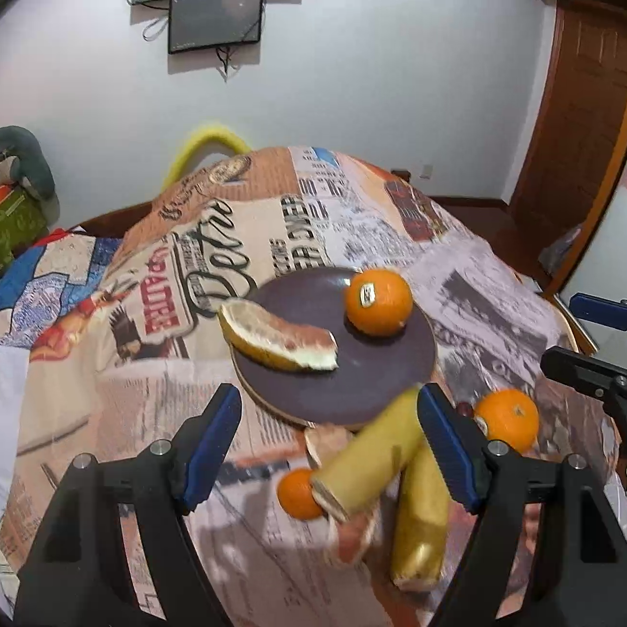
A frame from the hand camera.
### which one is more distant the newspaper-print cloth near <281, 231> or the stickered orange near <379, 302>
newspaper-print cloth

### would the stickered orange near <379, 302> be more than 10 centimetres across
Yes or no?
No.

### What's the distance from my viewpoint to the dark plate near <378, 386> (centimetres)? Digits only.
26

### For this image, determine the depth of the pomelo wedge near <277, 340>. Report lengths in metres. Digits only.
0.25

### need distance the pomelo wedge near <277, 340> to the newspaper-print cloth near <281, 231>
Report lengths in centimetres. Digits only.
24

